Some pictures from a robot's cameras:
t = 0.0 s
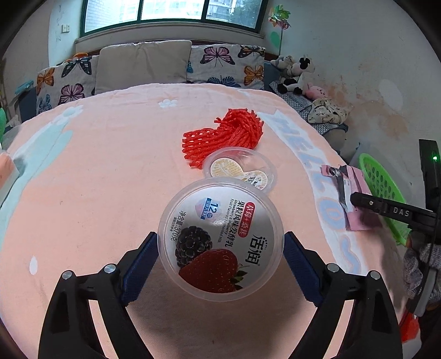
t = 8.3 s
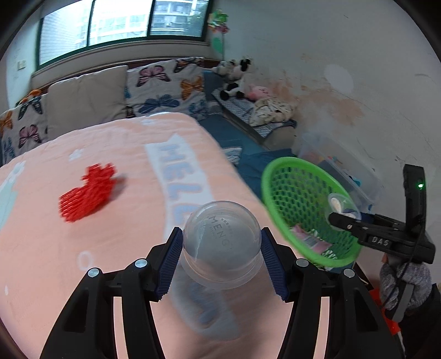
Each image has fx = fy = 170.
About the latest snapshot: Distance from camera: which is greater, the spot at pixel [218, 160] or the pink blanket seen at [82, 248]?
the spot at pixel [218, 160]
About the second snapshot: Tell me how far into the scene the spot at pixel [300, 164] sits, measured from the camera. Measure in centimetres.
38.5 cm
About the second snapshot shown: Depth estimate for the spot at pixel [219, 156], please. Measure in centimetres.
35.2 cm
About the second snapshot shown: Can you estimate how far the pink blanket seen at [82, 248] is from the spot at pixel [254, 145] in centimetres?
100.7 cm
